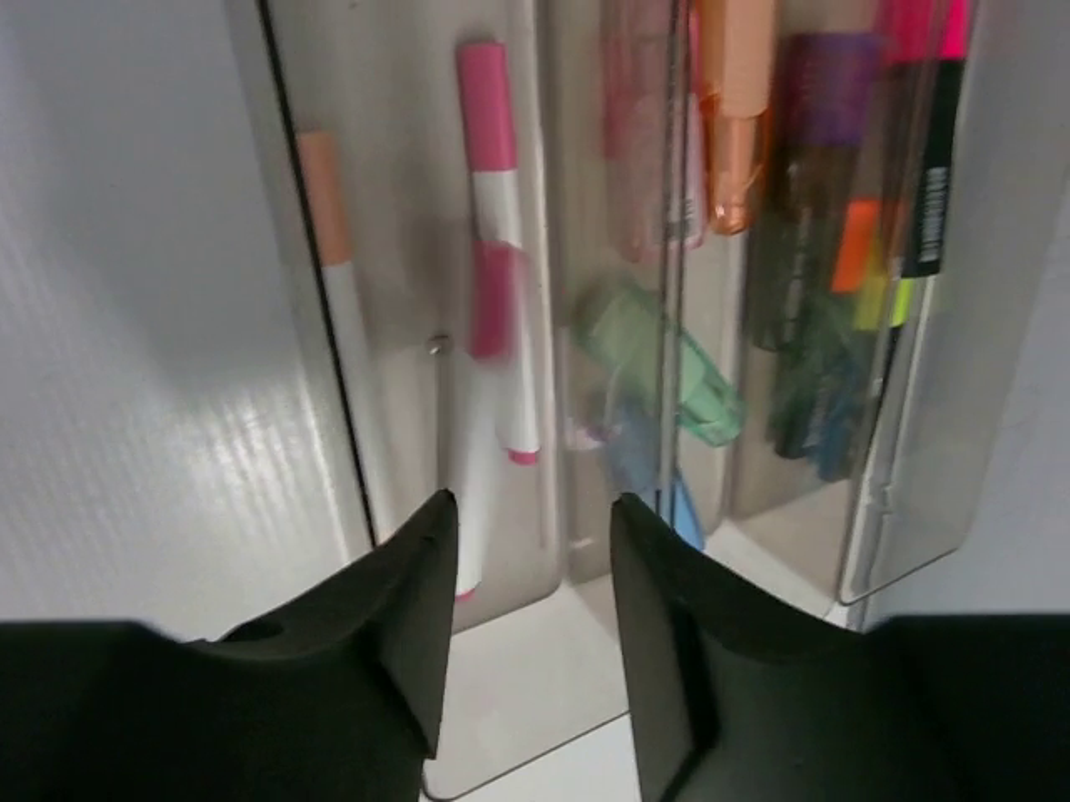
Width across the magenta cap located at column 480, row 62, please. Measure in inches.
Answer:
0.5 inches
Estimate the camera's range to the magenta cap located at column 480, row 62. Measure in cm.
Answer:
16.4 centimeters
